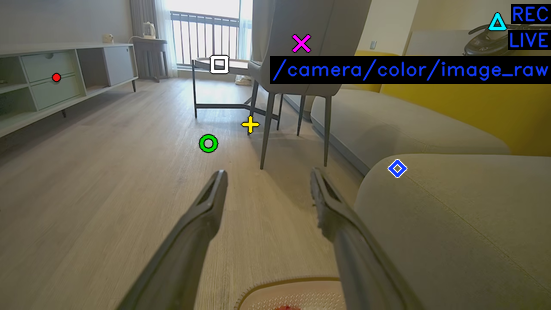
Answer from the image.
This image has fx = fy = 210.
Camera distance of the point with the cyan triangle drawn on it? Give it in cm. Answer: 150.4 cm
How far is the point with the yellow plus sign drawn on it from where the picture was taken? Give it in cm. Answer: 154.7 cm
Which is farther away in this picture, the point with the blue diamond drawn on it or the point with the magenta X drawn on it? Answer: the point with the magenta X drawn on it
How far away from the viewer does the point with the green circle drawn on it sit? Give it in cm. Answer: 139.9 cm
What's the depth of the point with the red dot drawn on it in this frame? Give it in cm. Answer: 127.7 cm
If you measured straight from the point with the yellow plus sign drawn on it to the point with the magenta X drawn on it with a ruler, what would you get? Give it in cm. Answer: 77.1 cm
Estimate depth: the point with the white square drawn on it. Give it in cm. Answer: 149.1 cm
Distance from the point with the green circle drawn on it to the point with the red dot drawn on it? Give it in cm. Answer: 105.1 cm
